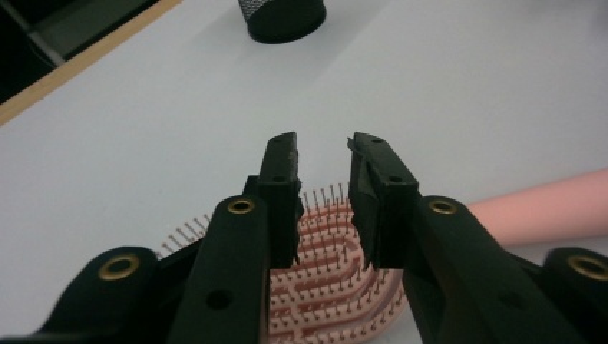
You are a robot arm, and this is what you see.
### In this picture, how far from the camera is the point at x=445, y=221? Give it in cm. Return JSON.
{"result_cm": 6.9}

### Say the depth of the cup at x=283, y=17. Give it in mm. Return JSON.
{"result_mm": 306}

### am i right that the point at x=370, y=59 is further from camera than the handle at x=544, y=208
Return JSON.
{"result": true}

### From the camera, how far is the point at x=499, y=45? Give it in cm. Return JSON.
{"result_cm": 24.2}

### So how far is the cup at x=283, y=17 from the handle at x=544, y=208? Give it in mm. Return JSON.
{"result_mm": 269}

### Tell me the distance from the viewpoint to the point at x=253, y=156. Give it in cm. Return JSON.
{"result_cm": 22.2}

